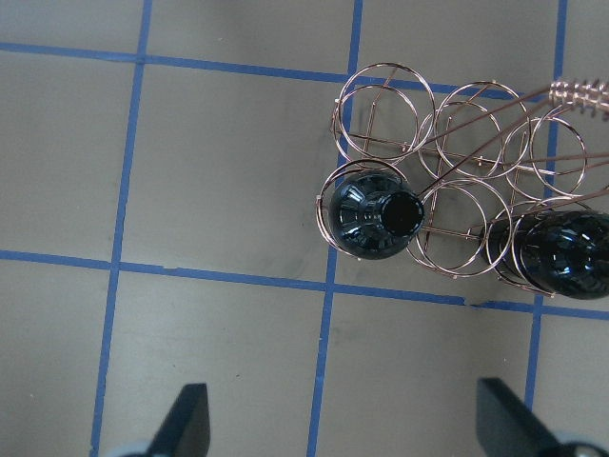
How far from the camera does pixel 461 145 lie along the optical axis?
1.643 feet

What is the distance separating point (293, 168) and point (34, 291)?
327 millimetres

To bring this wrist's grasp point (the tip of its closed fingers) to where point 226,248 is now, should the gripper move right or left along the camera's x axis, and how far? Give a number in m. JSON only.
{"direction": "left", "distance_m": 0.105}

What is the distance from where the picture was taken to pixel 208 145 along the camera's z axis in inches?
19.76

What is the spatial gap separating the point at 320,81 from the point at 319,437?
0.40m

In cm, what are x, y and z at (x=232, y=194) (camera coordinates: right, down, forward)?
(-8.8, -3.5, 50.1)

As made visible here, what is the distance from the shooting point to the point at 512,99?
50.2cm

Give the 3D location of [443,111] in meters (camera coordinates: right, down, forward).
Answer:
(0.152, -0.130, 0.501)

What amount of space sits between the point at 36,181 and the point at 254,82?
274mm

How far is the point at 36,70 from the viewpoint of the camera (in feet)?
1.65

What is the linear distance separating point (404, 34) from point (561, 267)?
313 millimetres

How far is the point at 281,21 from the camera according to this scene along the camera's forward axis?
504 millimetres

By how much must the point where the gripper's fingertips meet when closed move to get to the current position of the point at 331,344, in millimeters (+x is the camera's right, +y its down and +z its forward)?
(13, 74, 337)

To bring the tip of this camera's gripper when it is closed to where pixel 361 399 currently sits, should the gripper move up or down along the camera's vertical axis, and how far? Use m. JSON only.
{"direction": "down", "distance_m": 0.136}

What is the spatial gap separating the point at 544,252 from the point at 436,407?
23.7cm

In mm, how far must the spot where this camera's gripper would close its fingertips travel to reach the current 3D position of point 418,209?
120

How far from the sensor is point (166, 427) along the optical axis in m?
0.12

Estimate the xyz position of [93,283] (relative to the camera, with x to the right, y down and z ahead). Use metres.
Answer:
(-0.246, 0.066, 0.499)

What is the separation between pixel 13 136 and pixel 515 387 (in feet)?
2.10

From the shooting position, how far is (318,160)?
501mm

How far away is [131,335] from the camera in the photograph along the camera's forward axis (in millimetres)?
498

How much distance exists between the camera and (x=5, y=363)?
498 millimetres
